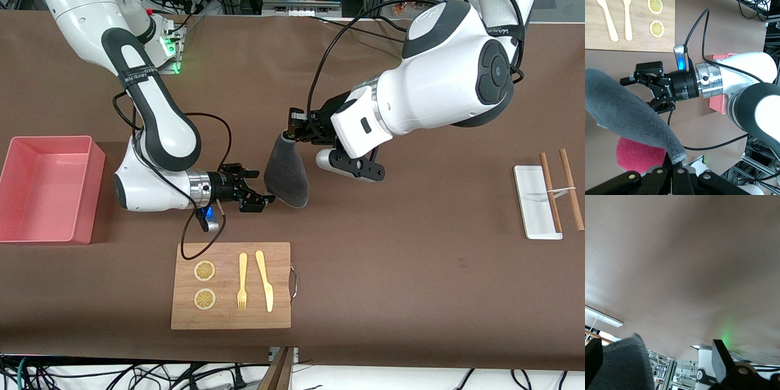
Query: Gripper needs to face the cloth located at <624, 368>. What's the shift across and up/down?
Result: Correction is 3.0 centimeters left and 2.1 centimeters down.
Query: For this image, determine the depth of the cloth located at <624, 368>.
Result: It's roughly 16.1 centimeters from the lens.
